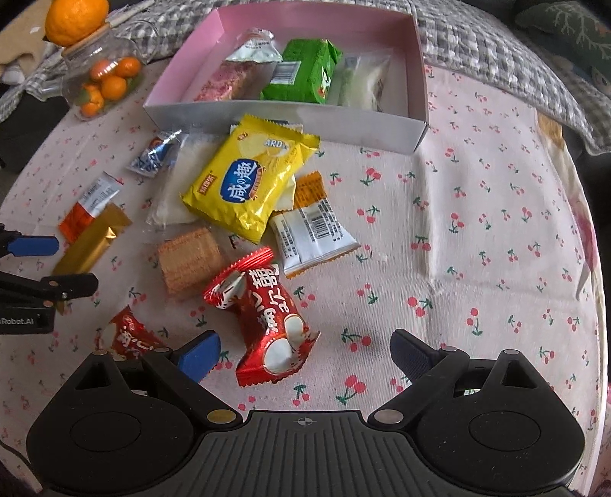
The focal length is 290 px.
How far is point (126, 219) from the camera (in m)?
0.205
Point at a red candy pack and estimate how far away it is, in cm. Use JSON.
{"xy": [278, 338], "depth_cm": 13.4}
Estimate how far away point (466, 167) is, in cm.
22.2
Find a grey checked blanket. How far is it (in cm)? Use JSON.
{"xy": [450, 44], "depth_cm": 26.0}
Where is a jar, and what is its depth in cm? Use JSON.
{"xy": [105, 64], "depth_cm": 25.1}
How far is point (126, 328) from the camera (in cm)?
13.5
